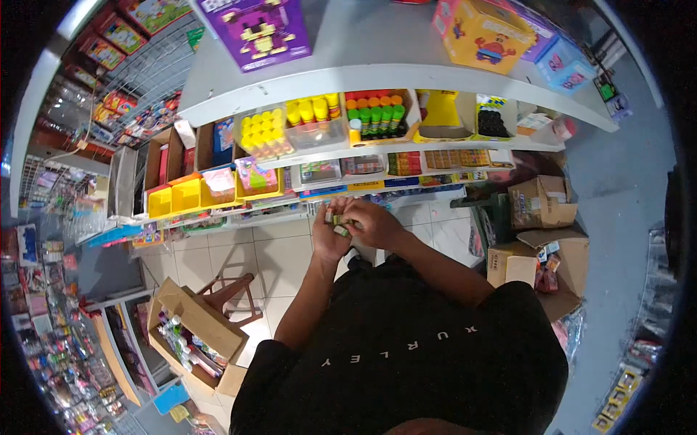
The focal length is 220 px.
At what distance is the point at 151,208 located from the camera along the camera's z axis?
72.8cm

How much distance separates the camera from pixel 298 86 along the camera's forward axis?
20.3cm

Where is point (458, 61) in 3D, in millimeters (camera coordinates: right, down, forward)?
(128, -175, 172)

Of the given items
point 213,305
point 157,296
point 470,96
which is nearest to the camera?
point 470,96

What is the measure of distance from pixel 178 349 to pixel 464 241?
5.988 feet

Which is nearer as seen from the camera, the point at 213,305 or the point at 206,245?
the point at 213,305

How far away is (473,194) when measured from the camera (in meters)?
1.22

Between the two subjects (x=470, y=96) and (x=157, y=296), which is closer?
(x=470, y=96)

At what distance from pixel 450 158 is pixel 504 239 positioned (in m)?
0.59

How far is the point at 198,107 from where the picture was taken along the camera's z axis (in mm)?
198

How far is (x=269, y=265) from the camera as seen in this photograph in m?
1.44

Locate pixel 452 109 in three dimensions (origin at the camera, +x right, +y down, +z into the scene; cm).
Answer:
(25.2, -25.4, 41.4)

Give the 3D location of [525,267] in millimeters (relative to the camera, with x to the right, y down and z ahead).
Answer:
(668, 167, 594)

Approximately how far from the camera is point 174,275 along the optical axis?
1478 millimetres

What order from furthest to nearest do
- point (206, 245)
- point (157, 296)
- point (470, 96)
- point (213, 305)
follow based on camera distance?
1. point (206, 245)
2. point (213, 305)
3. point (157, 296)
4. point (470, 96)

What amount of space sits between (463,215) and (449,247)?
0.26m

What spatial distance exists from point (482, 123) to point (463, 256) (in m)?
1.15

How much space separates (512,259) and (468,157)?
41.9 centimetres

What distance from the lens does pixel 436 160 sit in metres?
0.71

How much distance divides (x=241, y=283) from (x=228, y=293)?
0.772ft

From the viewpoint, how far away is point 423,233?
4.587ft

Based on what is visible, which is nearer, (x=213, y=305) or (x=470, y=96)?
(x=470, y=96)

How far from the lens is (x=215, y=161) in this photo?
0.77 meters
